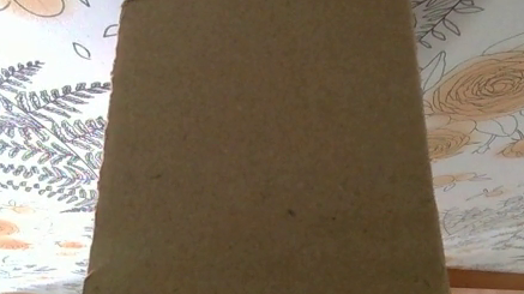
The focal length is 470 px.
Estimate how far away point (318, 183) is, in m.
0.066
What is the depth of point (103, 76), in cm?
12.7
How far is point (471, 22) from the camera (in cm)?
11.3
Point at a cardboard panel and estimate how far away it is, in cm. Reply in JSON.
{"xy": [262, 197], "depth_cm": 6.6}
